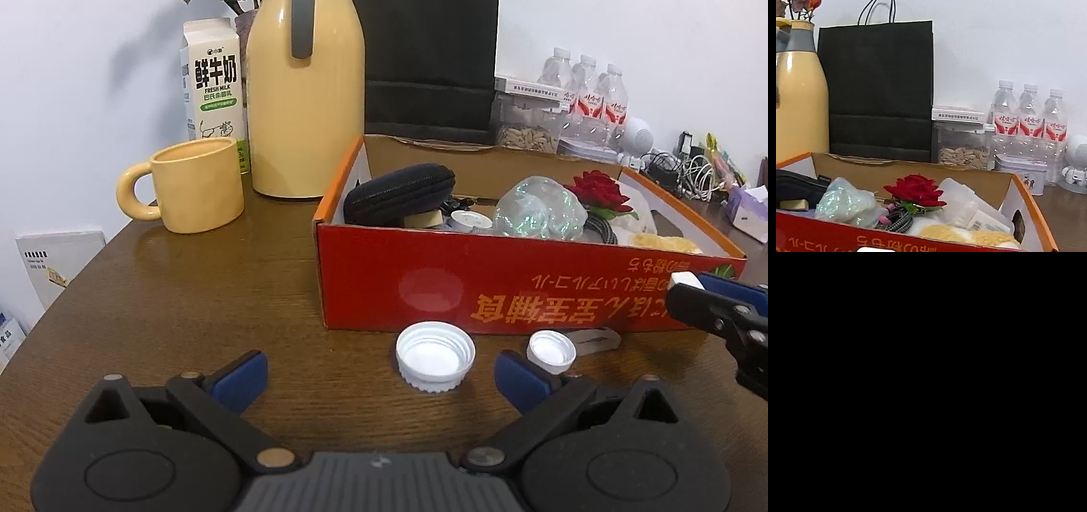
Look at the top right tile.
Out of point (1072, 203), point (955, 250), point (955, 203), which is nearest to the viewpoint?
point (955, 250)

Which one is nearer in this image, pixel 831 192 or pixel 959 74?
pixel 831 192

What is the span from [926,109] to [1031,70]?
11.85 inches

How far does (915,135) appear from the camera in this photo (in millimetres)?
553

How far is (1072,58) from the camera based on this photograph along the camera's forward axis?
642mm

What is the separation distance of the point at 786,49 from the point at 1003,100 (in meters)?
0.460

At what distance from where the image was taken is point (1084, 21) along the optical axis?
2.065ft

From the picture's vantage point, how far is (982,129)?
517 mm

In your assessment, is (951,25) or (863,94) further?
(951,25)

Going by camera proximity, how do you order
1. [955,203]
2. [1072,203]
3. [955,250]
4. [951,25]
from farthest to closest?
[951,25], [1072,203], [955,203], [955,250]

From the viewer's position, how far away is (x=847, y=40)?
56.5 centimetres

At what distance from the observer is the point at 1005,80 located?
0.656 meters

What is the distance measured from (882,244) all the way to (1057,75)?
625mm

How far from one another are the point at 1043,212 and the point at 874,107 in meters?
0.381

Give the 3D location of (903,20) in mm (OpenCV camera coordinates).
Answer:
(-56, -264, 655)

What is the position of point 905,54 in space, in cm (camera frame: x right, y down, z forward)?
(-4.7, -14.3, 54.6)

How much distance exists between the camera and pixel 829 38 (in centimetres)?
56.7

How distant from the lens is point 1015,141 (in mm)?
612

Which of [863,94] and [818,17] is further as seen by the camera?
[818,17]

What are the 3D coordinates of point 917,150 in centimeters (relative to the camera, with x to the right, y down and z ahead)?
(-2.7, 4.9, 55.5)

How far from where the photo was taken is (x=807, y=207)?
293 mm

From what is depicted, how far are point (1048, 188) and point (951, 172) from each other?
318 mm

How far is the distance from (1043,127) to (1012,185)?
0.292 meters
